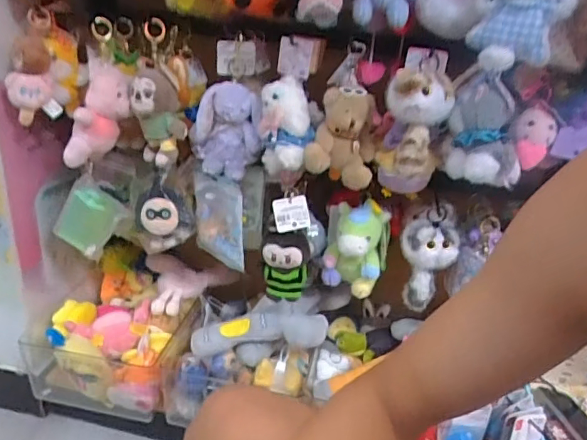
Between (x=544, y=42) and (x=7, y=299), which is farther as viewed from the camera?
(x=7, y=299)

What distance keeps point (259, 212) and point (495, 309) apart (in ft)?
1.834

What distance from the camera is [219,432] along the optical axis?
42.4cm

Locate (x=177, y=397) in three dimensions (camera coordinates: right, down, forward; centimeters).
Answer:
(-20.1, 30.7, 85.0)

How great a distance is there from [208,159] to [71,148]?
0.691 feet

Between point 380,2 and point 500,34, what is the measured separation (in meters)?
0.166

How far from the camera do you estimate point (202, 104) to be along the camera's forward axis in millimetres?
728

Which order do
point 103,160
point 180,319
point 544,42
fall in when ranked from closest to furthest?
1. point 544,42
2. point 103,160
3. point 180,319

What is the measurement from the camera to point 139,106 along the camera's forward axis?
28.49 inches

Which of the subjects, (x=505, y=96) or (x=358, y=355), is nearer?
(x=505, y=96)

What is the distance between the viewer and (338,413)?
0.381m

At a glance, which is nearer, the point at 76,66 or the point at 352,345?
the point at 76,66

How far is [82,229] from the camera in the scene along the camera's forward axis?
839mm

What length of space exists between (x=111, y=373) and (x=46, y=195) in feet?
1.125

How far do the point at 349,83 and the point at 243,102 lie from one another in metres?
0.161

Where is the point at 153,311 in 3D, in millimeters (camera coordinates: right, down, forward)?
(-268, 175, 944)

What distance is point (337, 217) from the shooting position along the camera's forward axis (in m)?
0.828

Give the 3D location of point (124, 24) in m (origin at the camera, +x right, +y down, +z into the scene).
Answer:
(-0.264, -0.306, 0.767)

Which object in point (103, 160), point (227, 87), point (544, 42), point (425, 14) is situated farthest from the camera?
point (103, 160)

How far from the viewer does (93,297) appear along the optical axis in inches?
41.05

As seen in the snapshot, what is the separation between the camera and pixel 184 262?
1.065 metres

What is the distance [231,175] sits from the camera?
2.559ft

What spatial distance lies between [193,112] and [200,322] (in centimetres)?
44.9
